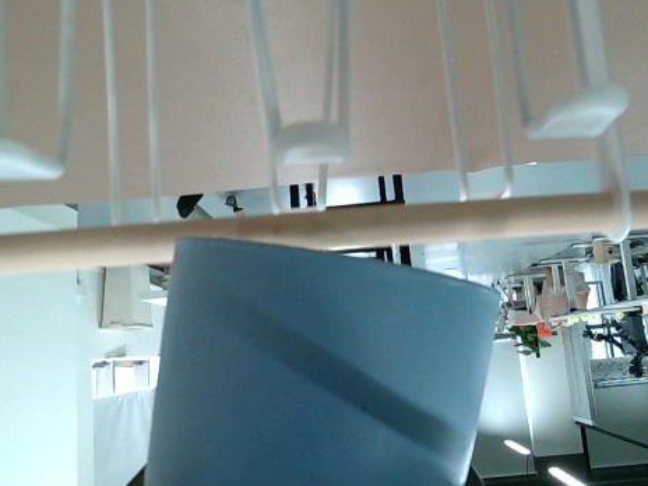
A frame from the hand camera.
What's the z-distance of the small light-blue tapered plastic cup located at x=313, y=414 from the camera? 9.5 cm
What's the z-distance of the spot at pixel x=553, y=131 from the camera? 14.6 cm
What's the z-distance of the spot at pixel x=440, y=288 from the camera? 10.0 cm
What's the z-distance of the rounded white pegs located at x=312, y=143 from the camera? 37.0 cm
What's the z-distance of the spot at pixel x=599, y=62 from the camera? 15.1 cm
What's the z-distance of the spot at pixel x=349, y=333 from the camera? 9.7 cm
